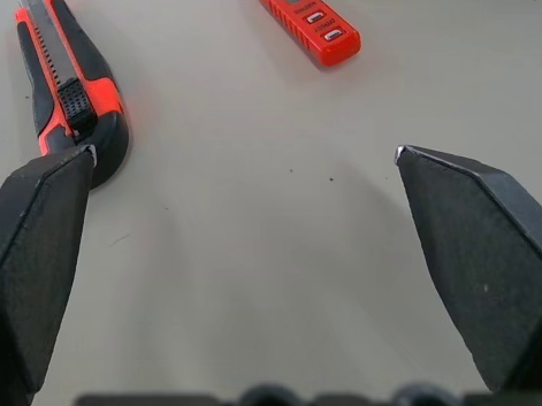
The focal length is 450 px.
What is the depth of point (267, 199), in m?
0.137
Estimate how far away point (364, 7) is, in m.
0.170
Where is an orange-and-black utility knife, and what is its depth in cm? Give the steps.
Location: (77, 102)
Opposite edges: (32, 93), (113, 77)
Size in the image = sqrt((113 - 32)^2 + (93 - 77)^2) = 83 px
True size: about 3.3 cm
Distance = focal length * true size / size in the image = 450 * 3.3 / 83 = 17.9 cm
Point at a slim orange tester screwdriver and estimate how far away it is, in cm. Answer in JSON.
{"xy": [299, 10], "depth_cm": 17.0}
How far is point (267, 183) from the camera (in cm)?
14.0
